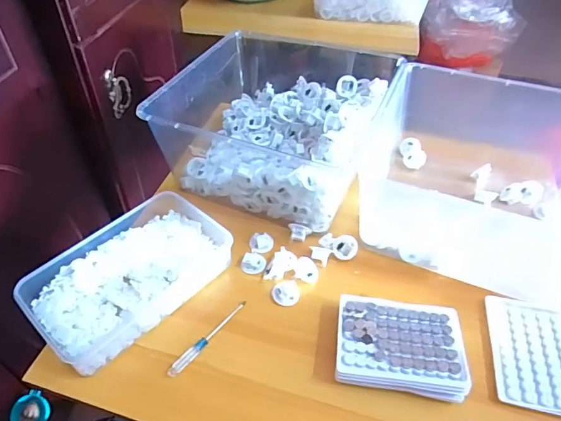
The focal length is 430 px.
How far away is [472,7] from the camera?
1.148 meters

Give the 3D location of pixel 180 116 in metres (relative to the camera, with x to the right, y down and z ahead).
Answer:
(-0.155, -0.145, 0.656)

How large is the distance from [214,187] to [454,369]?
37.8cm

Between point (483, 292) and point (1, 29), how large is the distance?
68.7 centimetres

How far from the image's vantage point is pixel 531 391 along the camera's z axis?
18.09 inches

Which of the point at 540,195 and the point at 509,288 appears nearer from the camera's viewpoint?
the point at 509,288

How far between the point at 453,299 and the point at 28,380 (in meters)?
0.502

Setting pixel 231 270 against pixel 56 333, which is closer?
pixel 56 333

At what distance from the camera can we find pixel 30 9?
56.9cm

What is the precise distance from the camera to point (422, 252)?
576 millimetres

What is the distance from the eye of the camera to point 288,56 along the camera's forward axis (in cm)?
152.1

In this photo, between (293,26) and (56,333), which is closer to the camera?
(56,333)

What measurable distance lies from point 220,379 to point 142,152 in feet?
1.815

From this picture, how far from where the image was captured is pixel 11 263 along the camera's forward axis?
0.625 meters

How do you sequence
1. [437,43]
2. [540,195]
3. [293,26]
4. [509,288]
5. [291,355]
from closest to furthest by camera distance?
[291,355] < [509,288] < [540,195] < [293,26] < [437,43]

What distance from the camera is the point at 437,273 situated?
0.566m

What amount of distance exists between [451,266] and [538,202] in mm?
195

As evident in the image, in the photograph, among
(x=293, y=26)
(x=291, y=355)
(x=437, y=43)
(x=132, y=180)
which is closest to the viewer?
(x=291, y=355)

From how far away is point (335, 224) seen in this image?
0.605 meters

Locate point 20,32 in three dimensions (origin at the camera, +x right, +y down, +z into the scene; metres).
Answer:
(-0.352, -0.241, 0.564)

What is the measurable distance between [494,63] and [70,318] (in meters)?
1.275

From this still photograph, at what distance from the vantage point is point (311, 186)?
536mm

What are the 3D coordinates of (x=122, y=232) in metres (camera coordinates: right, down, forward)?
(-0.212, 0.030, 0.565)
